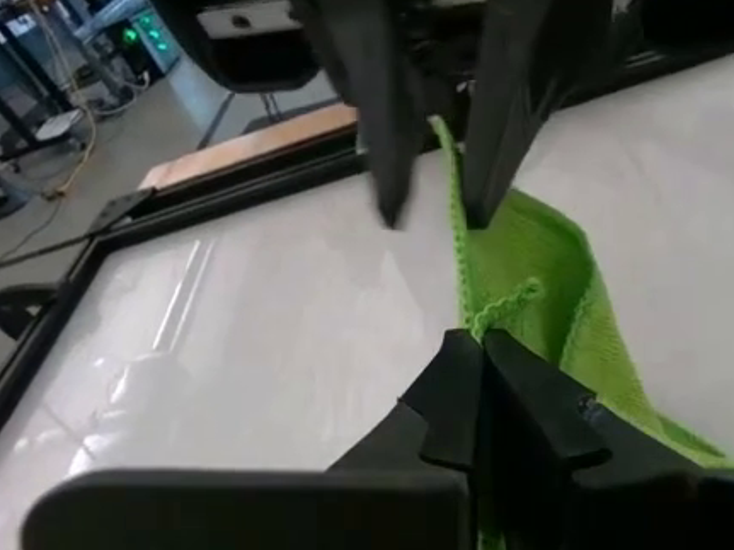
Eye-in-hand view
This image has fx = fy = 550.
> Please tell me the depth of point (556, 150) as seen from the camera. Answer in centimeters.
41.1
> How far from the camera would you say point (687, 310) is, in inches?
10.6
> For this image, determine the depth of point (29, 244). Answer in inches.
121.4
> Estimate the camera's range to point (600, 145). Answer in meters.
0.394
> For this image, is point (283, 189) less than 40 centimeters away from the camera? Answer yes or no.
no
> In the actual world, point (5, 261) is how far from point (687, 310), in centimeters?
341.2
